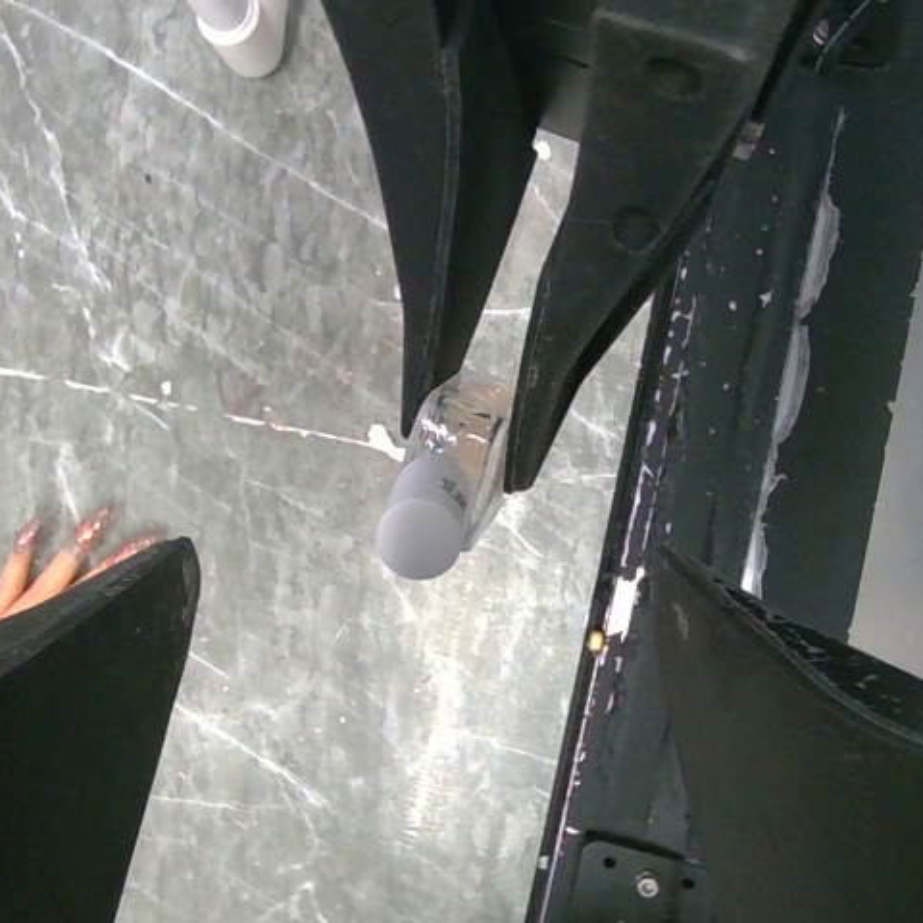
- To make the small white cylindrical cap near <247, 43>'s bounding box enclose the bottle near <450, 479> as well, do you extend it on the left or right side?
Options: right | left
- right
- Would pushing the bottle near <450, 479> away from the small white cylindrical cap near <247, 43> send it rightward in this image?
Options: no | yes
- yes
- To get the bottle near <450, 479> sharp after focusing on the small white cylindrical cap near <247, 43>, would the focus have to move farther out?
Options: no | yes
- no
